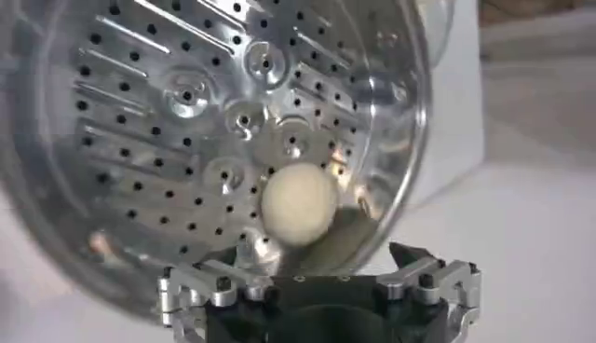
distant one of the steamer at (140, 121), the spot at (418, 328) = steamer at (140, 121)
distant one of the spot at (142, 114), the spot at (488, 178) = spot at (488, 178)
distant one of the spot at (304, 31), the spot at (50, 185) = spot at (304, 31)
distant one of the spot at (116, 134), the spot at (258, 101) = spot at (258, 101)
